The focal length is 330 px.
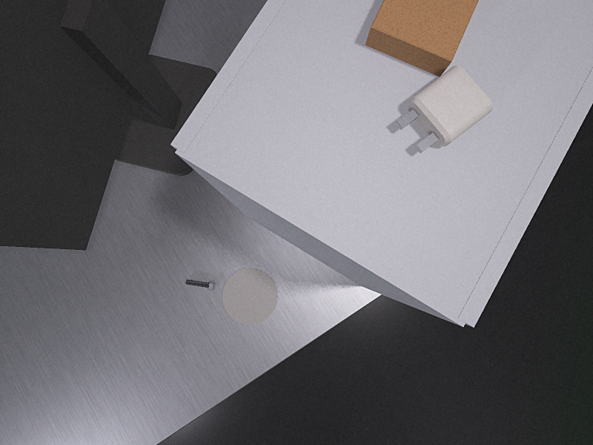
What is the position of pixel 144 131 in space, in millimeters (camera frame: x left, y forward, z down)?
(290, 624, -173)

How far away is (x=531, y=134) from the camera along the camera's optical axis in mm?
245

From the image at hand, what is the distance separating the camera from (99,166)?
0.479 metres

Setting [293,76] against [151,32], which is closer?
[293,76]

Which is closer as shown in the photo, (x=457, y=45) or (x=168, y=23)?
(x=457, y=45)

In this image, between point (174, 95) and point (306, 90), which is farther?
point (174, 95)

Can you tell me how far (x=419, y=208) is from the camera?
23.9 cm

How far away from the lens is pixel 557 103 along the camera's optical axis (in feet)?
0.812

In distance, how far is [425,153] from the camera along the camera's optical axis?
0.799 ft

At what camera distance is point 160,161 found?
61.7 cm

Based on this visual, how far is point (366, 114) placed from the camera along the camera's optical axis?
9.73 inches

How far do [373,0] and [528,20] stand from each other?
122mm

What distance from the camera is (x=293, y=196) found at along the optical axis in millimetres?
240

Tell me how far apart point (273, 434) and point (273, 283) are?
36.52 inches

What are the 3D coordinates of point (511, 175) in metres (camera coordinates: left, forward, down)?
(-0.159, 0.241, -0.035)

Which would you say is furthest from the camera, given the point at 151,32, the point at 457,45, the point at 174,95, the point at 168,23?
the point at 168,23

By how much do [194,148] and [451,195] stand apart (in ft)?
0.633

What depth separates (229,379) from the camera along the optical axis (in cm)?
58.1

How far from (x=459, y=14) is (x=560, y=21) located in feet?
0.302

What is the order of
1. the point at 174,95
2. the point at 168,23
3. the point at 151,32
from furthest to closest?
the point at 168,23, the point at 174,95, the point at 151,32

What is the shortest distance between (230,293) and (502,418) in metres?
1.252

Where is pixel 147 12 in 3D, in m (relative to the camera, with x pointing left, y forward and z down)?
(0.228, 0.501, -0.321)

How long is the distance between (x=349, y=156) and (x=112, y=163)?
1.375 feet
